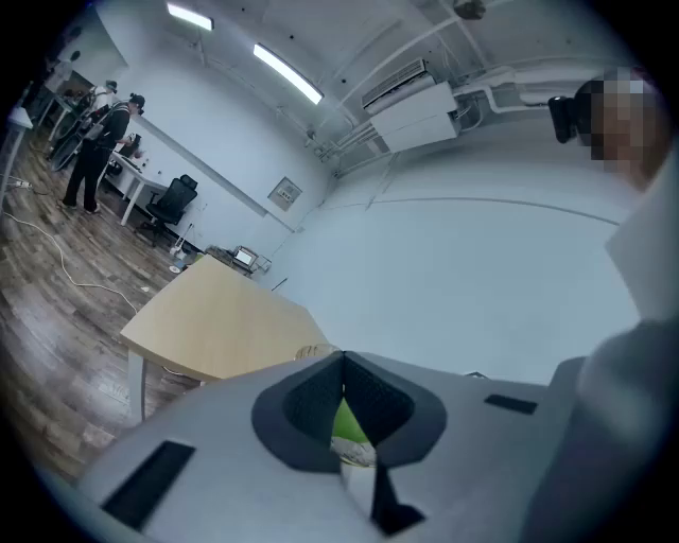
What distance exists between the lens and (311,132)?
2099 millimetres

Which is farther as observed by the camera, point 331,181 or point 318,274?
point 331,181

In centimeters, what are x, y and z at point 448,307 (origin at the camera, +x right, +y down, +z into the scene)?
(54.0, 17.2, 69.6)

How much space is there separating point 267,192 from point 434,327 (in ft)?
10.552

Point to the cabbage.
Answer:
(347, 419)

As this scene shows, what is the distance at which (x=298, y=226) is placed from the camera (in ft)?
10.288

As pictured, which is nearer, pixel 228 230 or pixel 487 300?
pixel 487 300

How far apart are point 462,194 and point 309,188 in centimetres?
281.1

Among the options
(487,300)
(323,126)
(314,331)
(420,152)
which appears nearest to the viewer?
(487,300)

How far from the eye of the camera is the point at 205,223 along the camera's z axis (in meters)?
2.356

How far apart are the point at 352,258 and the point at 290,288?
3.332 feet

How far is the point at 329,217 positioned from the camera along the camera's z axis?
2.397 m

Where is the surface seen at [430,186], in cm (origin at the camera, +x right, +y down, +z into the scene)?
(84.5, -80.4, 126.8)

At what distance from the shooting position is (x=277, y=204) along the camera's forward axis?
2830 millimetres

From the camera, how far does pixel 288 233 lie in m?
3.086

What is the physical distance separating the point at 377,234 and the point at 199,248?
312.8cm

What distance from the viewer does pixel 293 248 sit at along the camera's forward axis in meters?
2.821

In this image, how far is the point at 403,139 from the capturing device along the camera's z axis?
1405 mm
